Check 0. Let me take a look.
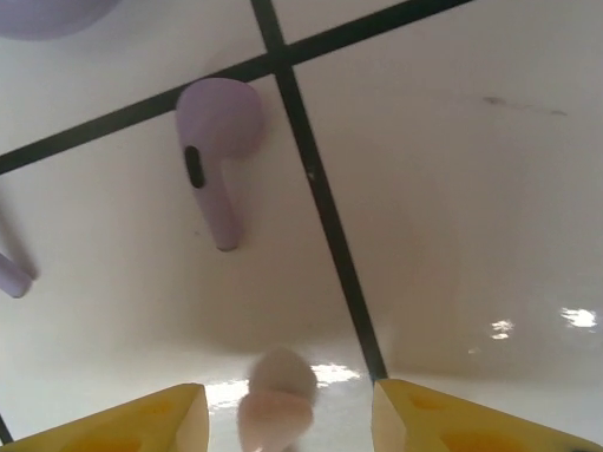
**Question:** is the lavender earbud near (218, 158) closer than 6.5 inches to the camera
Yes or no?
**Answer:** Yes

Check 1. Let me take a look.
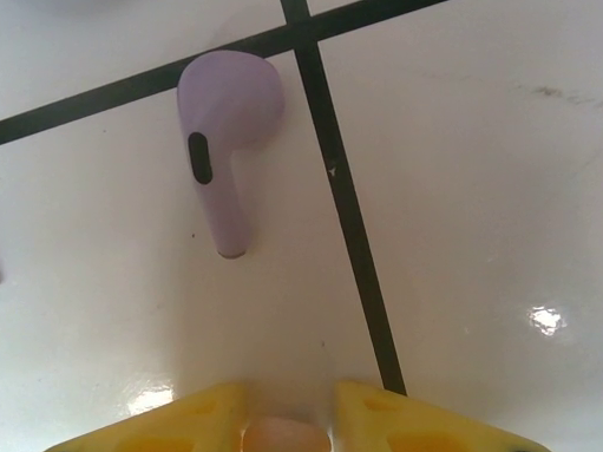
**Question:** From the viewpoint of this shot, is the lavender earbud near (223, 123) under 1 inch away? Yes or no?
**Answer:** No

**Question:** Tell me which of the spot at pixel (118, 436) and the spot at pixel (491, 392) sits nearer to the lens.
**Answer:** The spot at pixel (118, 436)

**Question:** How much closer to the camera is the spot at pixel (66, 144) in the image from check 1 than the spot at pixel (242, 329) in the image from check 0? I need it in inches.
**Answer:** 0.9 inches

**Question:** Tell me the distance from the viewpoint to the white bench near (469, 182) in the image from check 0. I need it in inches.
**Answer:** Approximately 3.6 inches

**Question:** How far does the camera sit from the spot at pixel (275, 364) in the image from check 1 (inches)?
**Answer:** Approximately 3.6 inches

